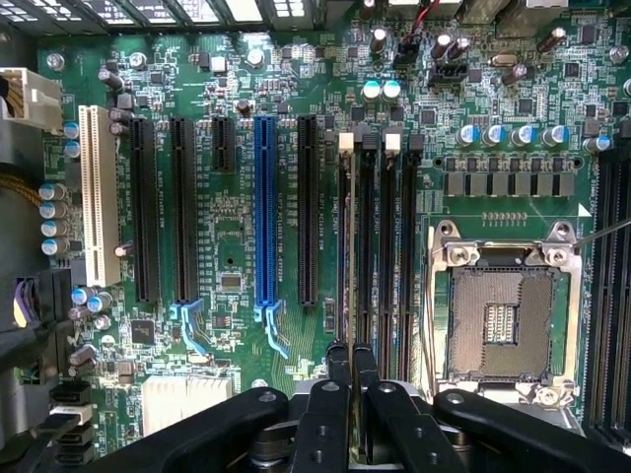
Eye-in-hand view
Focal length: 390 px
the processor socket at [503, 320] to pixel [357, 192] dist:
9.6 centimeters.
viewer distance to pixel [497, 308]:
19.0 centimeters.
pixel [562, 373] depth estimate:
19.1 centimeters.
viewer distance to pixel [357, 192]:
18.8 centimeters.
camera-to-processor socket at [503, 320] distance:
19.1 centimeters.
